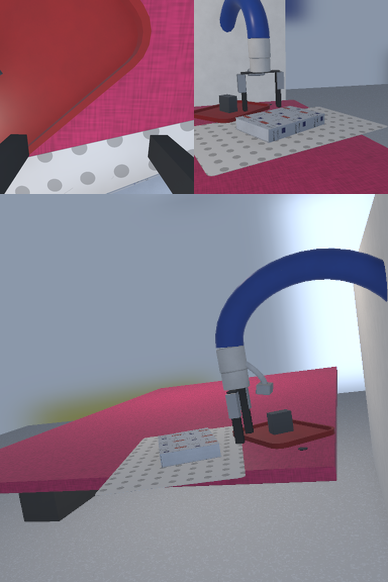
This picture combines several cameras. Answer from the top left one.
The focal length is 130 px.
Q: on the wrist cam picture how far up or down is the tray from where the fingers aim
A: 6.4 cm up
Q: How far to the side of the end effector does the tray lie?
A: 4.0 cm to the left
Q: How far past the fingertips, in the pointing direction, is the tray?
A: 1.7 cm
